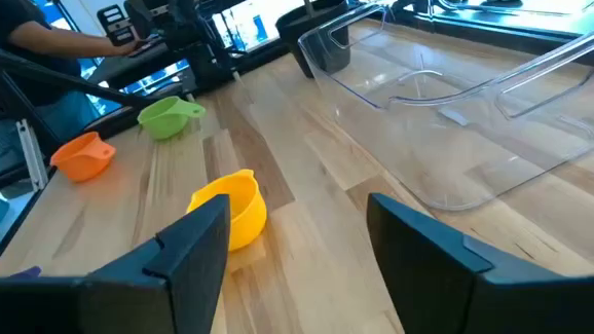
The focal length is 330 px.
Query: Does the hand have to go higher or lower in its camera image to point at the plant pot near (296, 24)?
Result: up
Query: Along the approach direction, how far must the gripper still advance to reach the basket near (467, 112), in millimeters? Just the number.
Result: 110
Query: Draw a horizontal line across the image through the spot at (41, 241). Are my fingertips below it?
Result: no
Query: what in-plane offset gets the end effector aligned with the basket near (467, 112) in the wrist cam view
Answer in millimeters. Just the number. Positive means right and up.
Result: 114, 5
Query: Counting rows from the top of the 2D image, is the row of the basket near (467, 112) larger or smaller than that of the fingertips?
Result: smaller
